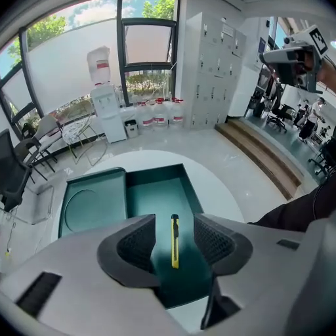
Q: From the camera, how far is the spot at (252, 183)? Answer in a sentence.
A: That's 1.07 m.
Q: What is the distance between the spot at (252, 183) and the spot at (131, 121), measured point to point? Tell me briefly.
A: approx 2.24 m
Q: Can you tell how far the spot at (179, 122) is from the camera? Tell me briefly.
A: Roughly 1.85 m.
